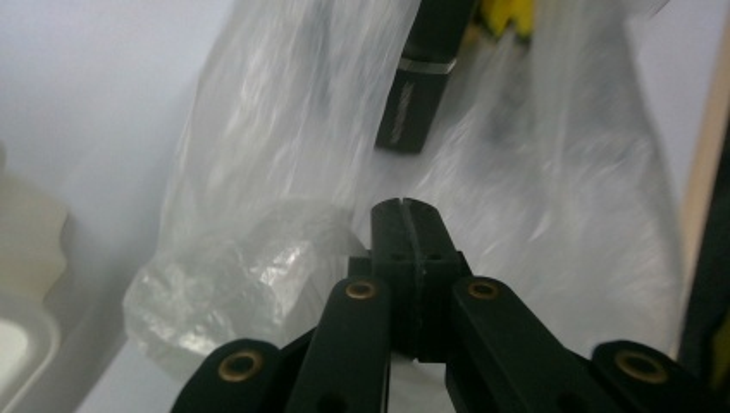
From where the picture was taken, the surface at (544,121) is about 0.17 m away.
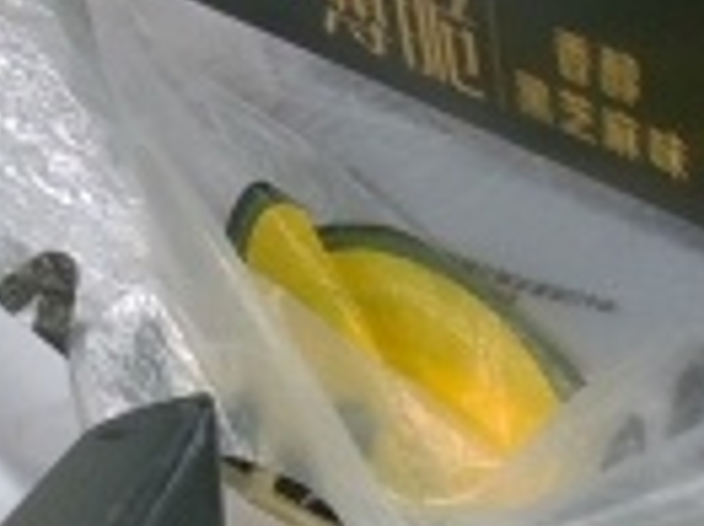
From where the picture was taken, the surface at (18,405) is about 0.23 m away.
